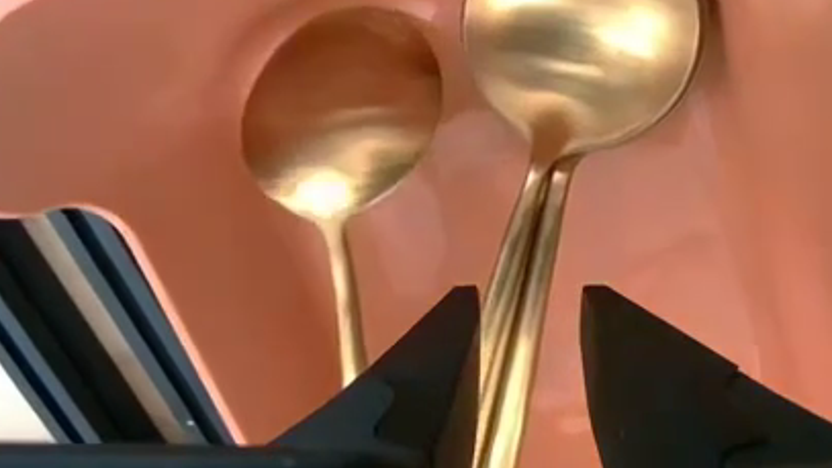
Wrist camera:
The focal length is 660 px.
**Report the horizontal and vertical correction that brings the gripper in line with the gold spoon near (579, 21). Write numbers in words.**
Right one centimetre, then up four centimetres.

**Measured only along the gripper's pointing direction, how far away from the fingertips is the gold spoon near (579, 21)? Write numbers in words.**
Four centimetres.

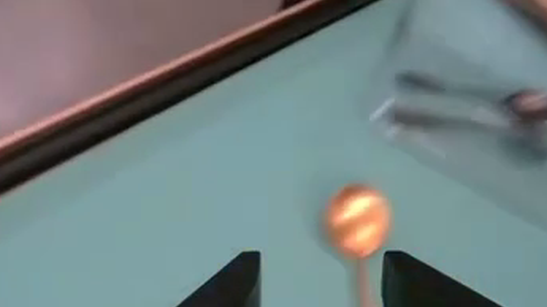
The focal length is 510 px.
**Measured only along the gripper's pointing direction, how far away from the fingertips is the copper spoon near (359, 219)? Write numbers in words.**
Twenty-five centimetres.

